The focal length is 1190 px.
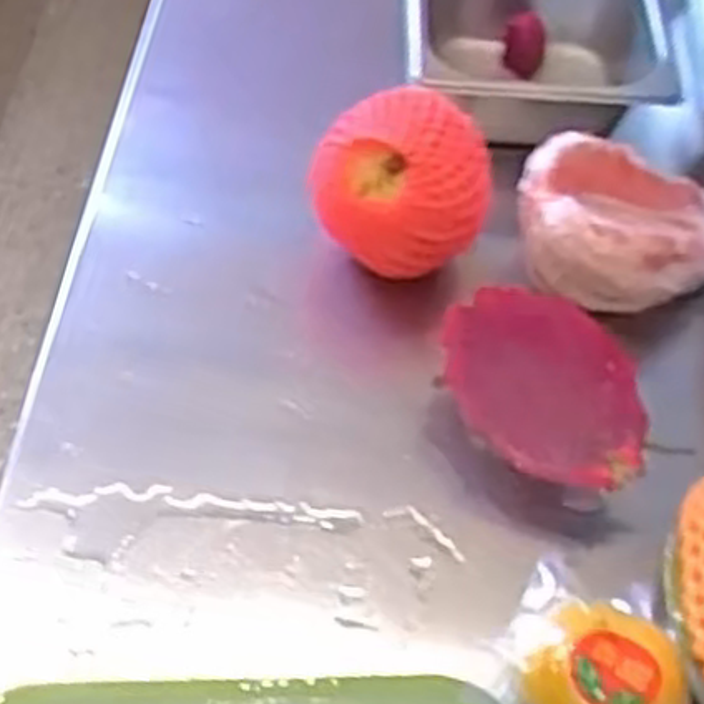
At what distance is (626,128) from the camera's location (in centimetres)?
80.1

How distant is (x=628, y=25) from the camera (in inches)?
32.38

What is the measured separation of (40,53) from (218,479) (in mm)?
1413

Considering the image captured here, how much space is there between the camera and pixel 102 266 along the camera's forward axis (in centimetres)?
72.9

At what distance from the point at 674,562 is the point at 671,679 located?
63mm

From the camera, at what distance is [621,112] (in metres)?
0.776

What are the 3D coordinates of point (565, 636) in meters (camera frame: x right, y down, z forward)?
(0.094, 0.128, 0.540)

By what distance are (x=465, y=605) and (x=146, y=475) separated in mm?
181

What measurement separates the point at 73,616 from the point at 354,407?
20.0 cm

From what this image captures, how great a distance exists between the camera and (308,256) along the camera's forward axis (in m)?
0.738

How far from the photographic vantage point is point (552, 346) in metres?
0.657

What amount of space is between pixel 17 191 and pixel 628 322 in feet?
4.082

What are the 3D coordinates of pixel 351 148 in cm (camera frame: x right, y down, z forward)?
(-0.2, -11.3, 68.8)

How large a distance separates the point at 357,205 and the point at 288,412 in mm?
122

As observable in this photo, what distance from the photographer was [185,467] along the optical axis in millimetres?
640

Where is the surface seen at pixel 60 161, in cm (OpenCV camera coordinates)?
(-43.1, -28.0, 174.4)

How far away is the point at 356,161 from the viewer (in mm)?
687

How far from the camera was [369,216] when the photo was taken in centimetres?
67.7
